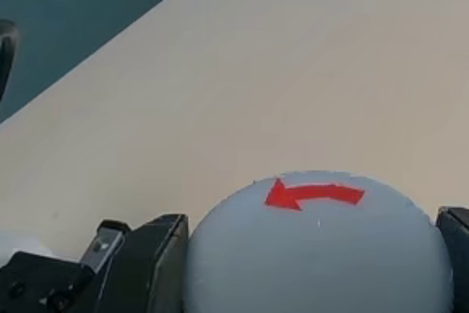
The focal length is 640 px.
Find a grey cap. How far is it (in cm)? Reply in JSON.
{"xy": [317, 294], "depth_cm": 11.2}
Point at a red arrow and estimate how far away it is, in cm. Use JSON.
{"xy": [281, 197], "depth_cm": 12.9}
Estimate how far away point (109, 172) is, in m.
0.518
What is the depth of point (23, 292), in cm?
20.8
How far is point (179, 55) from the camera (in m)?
0.624
